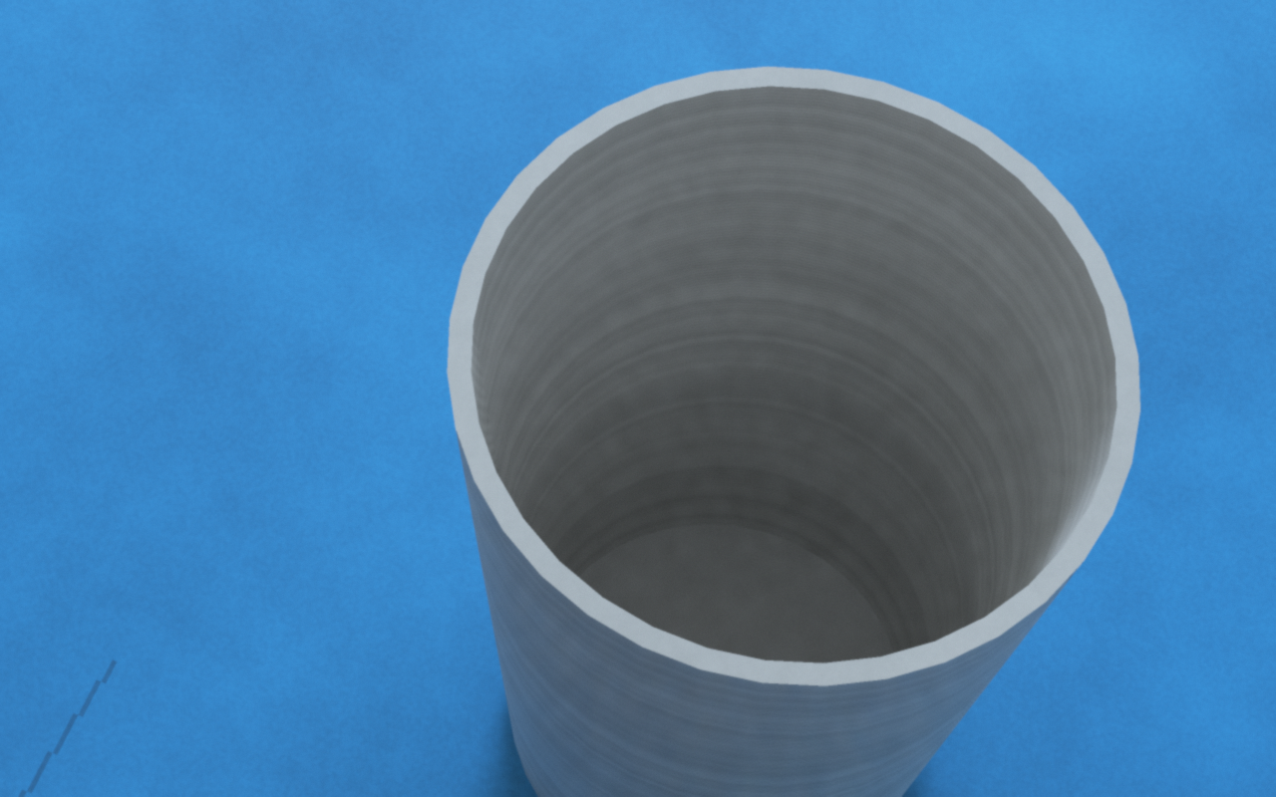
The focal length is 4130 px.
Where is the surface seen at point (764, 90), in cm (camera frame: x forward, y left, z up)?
(53.9, -1.6, 4.0)

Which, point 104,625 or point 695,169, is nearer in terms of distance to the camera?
point 695,169

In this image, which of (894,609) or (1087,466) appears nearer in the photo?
(1087,466)

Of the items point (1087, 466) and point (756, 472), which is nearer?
point (1087, 466)

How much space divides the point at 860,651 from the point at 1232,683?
0.057m

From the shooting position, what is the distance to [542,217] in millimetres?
536

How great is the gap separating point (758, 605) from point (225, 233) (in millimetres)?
104

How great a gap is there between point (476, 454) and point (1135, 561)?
6.21 inches

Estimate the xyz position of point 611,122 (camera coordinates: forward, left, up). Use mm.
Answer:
(534, 3, 36)

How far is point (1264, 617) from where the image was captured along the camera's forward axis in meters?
0.632

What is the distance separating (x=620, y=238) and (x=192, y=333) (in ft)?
0.353

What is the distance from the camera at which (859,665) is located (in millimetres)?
502

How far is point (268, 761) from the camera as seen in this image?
0.609 metres

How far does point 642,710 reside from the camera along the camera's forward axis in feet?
1.724

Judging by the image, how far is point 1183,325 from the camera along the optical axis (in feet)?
2.146

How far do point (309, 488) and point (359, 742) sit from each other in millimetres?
42

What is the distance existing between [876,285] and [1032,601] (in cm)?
7.6

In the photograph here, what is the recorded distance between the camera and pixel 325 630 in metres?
0.619

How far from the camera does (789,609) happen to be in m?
0.622

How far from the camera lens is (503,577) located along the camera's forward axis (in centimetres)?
52.7

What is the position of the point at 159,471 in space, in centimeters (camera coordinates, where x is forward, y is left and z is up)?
(62.9, 7.3, -1.1)
